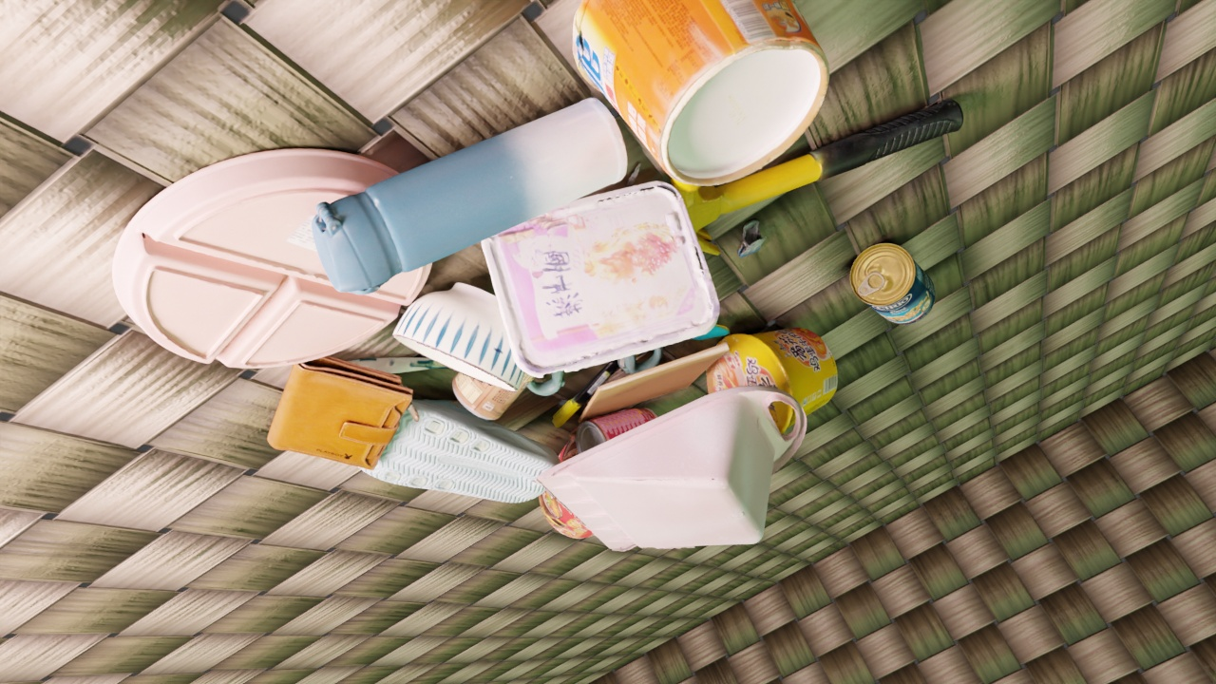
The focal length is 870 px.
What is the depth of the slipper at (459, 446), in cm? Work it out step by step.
Opposite edges: (393, 436), (557, 463)
Real size across the view ≈ 17.8 cm
Size in pixels = sqrt((557 - 393)^2 + (463 - 436)^2) = 166 px
Distance from the camera = focal length * real size / size in pixels = 870 * 17.8 / 166 = 93.3 cm
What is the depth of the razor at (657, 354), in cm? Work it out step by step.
Opposite edges: (620, 369), (729, 330)
Real size across the view ≈ 13.1 cm
Size in pixels = sqrt((729 - 620)^2 + (369 - 330)^2) = 116 px
Distance from the camera = focal length * real size / size in pixels = 870 * 13.1 / 116 = 98.2 cm
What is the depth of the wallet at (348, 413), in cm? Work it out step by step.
Opposite edges: (281, 397), (397, 429)
Real size across the view ≈ 11.2 cm
Size in pixels = sqrt((397 - 281)^2 + (429 - 397)^2) = 120 px
Distance from the camera = focal length * real size / size in pixels = 870 * 11.2 / 120 = 81.2 cm
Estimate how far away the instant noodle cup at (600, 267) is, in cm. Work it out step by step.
Opposite edges: (499, 310), (703, 253)
Real size across the view ≈ 17.7 cm
Size in pixels = sqrt((703 - 499)^2 + (310 - 253)^2) = 212 px
Distance from the camera = focal length * real size / size in pixels = 870 * 17.7 / 212 = 72.6 cm
